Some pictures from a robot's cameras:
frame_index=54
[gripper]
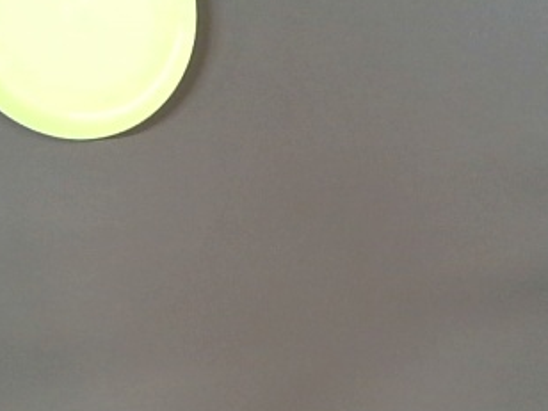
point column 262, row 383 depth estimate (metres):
0.614
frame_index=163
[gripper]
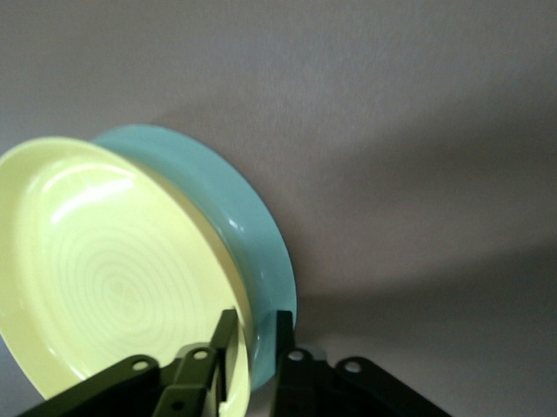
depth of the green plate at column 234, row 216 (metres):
0.166
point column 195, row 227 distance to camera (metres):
0.153
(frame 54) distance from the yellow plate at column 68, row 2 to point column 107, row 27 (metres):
0.033
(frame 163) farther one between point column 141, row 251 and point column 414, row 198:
point column 141, row 251
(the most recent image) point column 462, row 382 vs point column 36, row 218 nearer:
point column 462, row 382
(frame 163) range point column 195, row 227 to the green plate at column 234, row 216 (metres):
0.021
